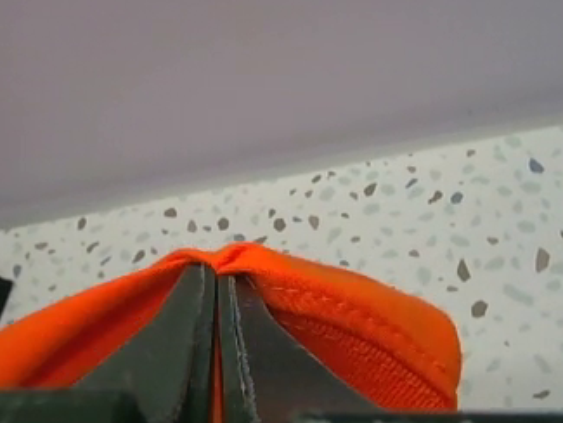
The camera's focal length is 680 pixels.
What's the depth to the spot at pixel 82,212?
1. 89.2 centimeters 2. 54.3 centimeters

1

Range to the spot at pixel 108,182?
1. 88.6 centimeters 2. 303.1 centimeters 3. 163.9 centimeters 4. 560.4 centimeters

1

Compared to the spot at pixel 395,94, how much farther from the lens is the spot at pixel 44,205?
1. 39.0 centimeters 2. 13.2 centimeters 3. 7.7 centimeters 4. 22.7 centimeters

2

What distance separates the spot at pixel 146,160 from the camera?
1. 50.3 centimeters 2. 145.5 centimeters 3. 247.4 centimeters 4. 85.6 centimeters

4

What's the camera depth reading for the spot at pixel 556,349?
1. 18.1 centimeters 2. 118.4 centimeters 3. 33.9 centimeters 4. 63.3 centimeters

4

For this image, determine the depth of the spot at pixel 433,219.
1. 148.8 centimeters 2. 74.5 centimeters 3. 297.2 centimeters 4. 37.3 centimeters

2

need distance the spot at pixel 108,182 to the spot at pixel 395,94
1. 84.1 centimeters 2. 38.5 centimeters

2

